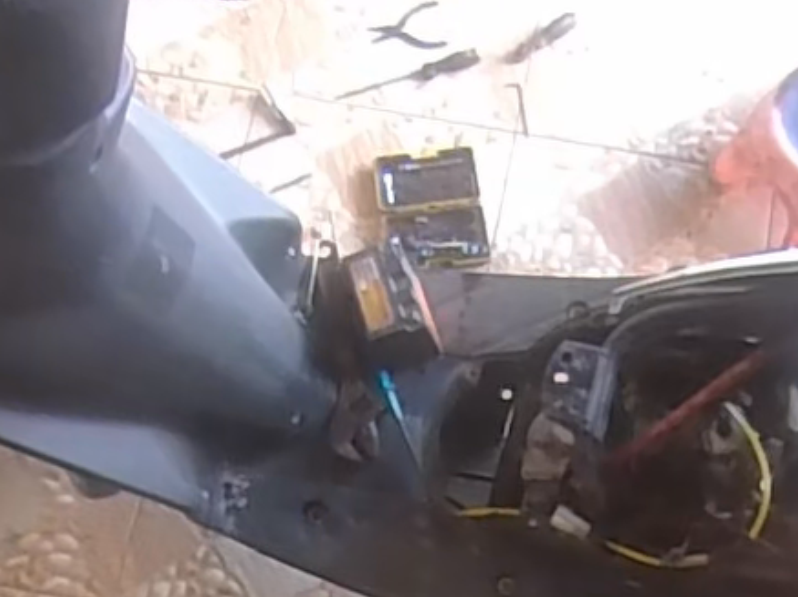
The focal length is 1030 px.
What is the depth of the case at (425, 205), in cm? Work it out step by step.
Opposite edges: (441, 149), (441, 263)
True size across the line of sight ≈ 17.2 cm
Size in the image = 263 - 149 = 114 px
Distance from the camera = focal length · true size / size in the image = 1030 · 17.2 / 114 = 155.4 cm
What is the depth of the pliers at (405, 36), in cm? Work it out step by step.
Opposite edges: (371, 41), (446, 41)
True size across the line of sight ≈ 12.0 cm
Size in the image = 446 - 371 = 75 px
Distance from the camera = focal length · true size / size in the image = 1030 · 12.0 / 75 = 164.8 cm
